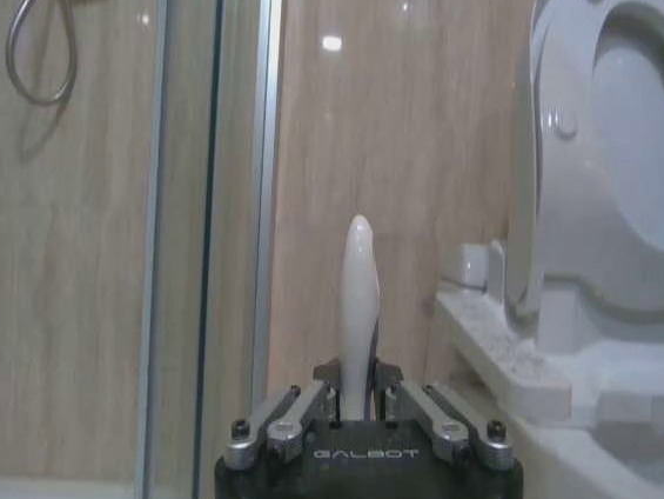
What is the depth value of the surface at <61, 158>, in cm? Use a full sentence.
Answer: The surface at <61, 158> lies at roughly 86.6 cm from the camera.
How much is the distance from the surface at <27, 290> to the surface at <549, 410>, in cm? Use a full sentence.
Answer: The vector from the surface at <27, 290> to the surface at <549, 410> has a length of 100.8 cm.
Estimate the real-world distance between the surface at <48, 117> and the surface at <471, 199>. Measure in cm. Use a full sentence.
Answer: Taking depth into account, the surface at <48, 117> and the surface at <471, 199> are 96.7 cm apart.
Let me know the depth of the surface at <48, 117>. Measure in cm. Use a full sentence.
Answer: Along the camera's viewing axis, the surface at <48, 117> is 86.9 cm out.
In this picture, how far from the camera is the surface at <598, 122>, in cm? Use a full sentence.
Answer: From the viewpoint of this photo, the surface at <598, 122> is 60.0 cm away.
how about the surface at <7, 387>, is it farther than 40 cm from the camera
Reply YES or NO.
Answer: YES
